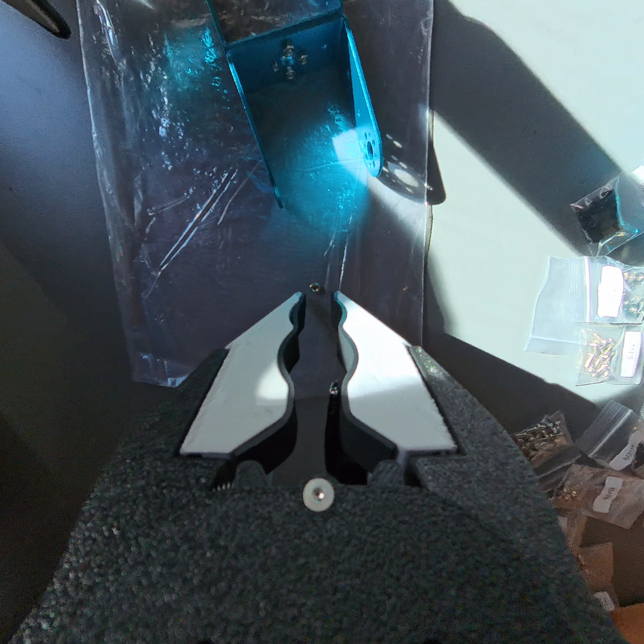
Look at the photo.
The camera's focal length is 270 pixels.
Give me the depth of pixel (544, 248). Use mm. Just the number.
166

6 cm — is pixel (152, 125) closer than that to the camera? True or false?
false

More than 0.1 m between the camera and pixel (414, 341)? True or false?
true

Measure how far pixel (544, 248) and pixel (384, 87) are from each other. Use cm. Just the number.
13.3

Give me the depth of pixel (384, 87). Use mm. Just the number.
147

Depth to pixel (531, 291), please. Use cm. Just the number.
16.9

